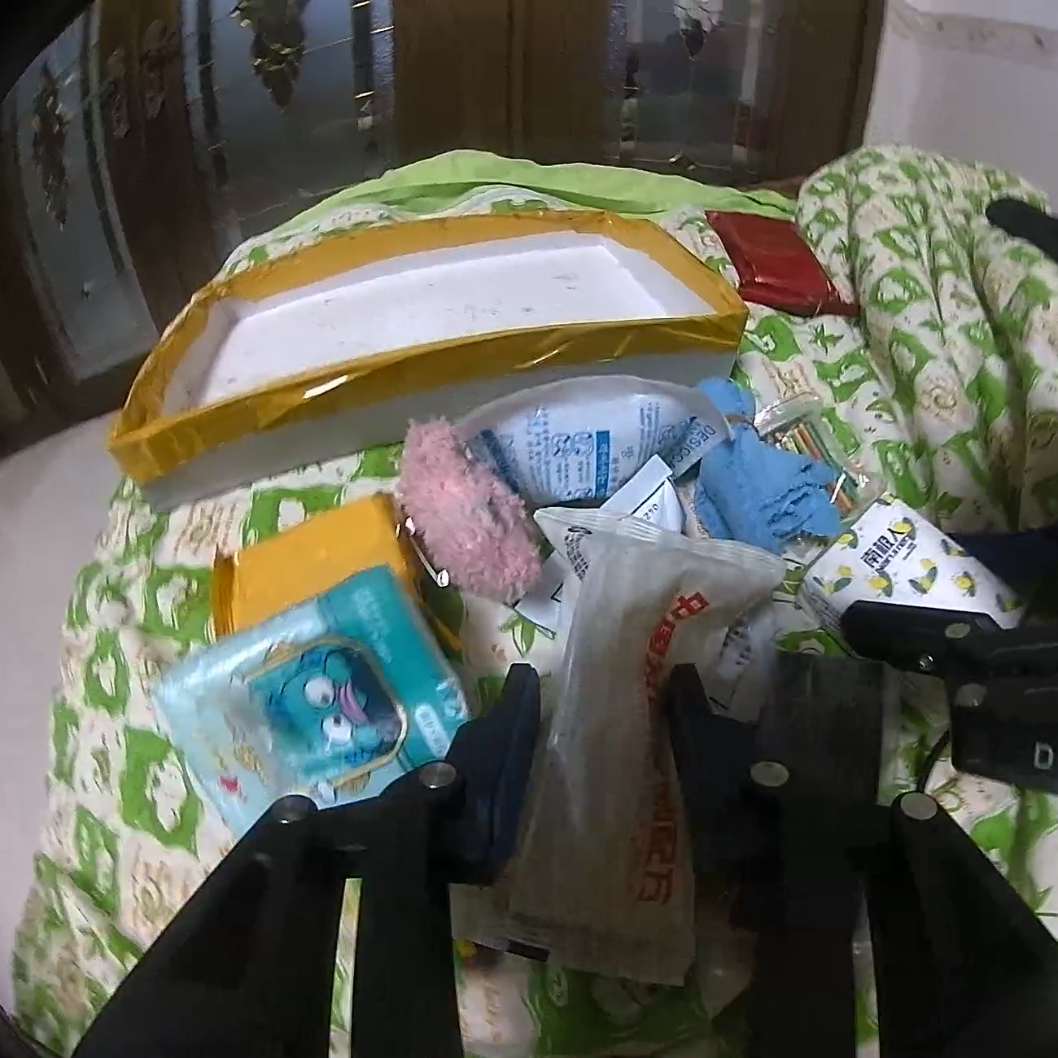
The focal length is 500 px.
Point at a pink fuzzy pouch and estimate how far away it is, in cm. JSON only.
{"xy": [476, 531], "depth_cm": 12.9}
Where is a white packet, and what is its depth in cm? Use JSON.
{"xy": [571, 439], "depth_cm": 14.5}
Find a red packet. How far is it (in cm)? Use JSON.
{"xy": [775, 262], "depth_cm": 30.4}
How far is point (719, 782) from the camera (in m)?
0.078
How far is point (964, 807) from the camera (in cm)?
12.1
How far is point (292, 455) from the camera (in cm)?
17.5
